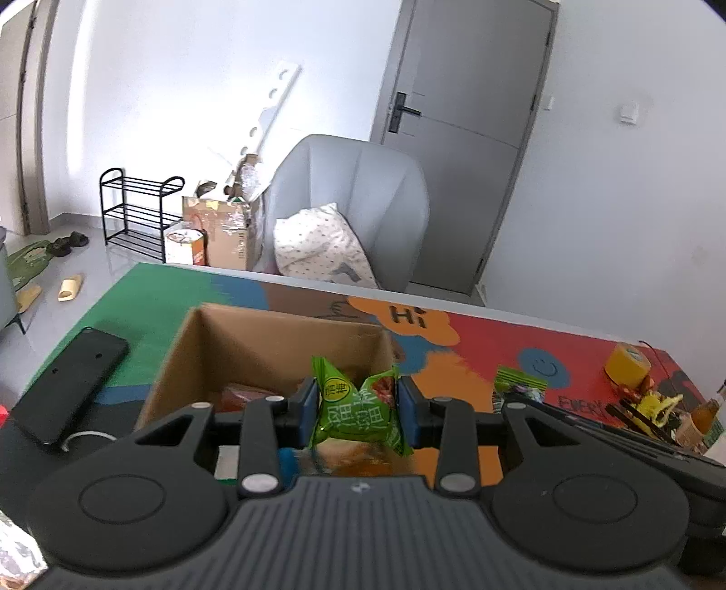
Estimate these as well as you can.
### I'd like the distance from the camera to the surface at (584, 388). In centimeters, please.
~42.2 centimetres

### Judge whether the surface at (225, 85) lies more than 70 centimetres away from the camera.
yep

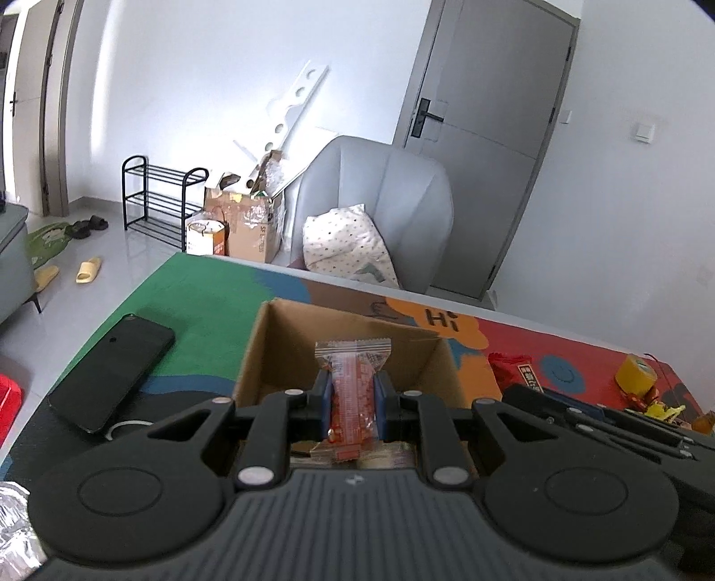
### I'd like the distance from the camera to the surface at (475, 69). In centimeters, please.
~142.9 centimetres

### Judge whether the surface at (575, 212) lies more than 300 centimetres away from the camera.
nope

